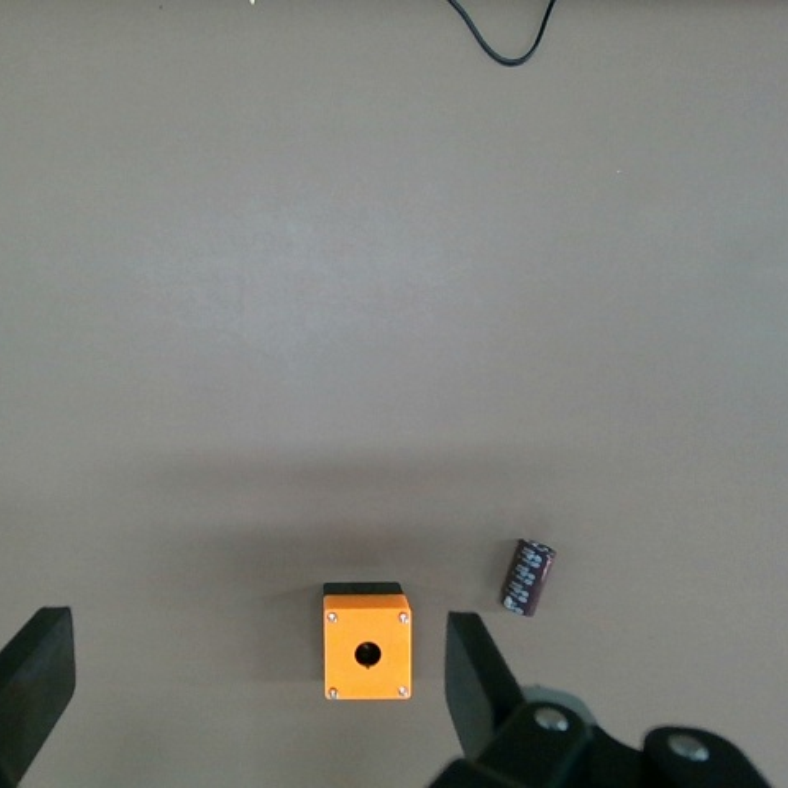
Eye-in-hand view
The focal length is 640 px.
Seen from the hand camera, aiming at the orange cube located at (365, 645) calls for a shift down.
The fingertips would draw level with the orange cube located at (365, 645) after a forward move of 363 mm.
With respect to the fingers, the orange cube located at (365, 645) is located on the right.
